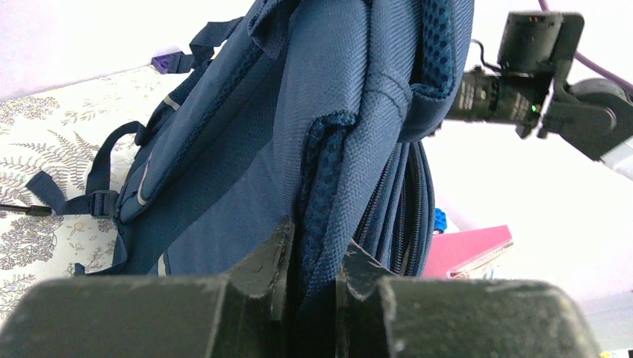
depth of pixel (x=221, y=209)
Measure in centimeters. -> 19.8 centimeters
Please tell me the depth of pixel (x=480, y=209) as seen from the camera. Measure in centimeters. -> 78.9 centimeters
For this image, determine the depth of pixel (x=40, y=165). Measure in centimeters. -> 40.1 centimeters
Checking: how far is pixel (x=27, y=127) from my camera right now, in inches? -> 16.3 inches
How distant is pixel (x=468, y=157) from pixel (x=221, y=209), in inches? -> 27.1 inches
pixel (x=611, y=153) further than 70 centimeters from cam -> No
